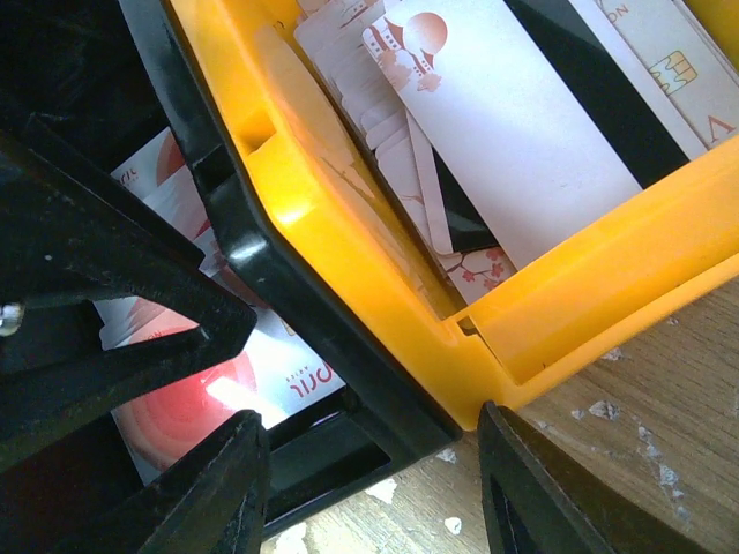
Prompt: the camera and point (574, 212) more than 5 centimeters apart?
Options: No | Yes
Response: Yes

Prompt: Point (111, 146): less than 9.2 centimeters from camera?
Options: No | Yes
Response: No

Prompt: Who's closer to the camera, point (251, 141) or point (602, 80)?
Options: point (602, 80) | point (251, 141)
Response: point (251, 141)

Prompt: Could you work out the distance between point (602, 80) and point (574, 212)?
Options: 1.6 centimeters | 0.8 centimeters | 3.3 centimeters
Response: 3.3 centimeters

